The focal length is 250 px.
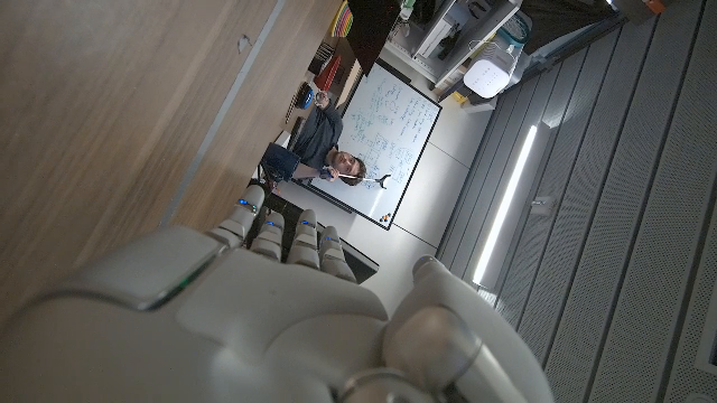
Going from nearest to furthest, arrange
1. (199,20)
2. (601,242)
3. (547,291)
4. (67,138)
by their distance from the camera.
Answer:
(67,138) < (199,20) < (601,242) < (547,291)

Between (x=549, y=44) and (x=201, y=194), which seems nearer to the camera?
(x=201, y=194)

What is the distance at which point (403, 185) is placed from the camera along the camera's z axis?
2239mm

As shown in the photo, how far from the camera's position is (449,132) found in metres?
2.647

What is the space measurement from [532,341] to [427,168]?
1619 millimetres

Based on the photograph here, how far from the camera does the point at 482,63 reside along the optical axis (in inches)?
74.26

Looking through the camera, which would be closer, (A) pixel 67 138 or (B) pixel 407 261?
(A) pixel 67 138

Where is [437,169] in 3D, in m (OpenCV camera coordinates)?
(0.881, -0.369, 2.607)

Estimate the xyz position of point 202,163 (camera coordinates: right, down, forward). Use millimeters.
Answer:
(-171, -46, 281)

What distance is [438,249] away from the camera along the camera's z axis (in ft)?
8.456

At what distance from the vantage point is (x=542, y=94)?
2.200 m

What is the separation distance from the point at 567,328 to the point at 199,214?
66.79 inches

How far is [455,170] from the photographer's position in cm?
265.2

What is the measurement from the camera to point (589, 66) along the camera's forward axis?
6.124 feet

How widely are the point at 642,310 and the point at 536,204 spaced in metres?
0.808

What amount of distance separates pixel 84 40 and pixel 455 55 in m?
2.589

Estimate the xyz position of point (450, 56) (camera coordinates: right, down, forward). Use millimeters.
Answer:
(891, -1279, 2273)

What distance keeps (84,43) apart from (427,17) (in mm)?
2591

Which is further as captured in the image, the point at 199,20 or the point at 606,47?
the point at 606,47

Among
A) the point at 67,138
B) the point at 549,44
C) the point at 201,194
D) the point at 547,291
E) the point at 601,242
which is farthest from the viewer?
the point at 549,44

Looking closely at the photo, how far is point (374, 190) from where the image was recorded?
2178mm

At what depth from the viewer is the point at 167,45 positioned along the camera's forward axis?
161 mm

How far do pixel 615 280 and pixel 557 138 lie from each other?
42.40 inches
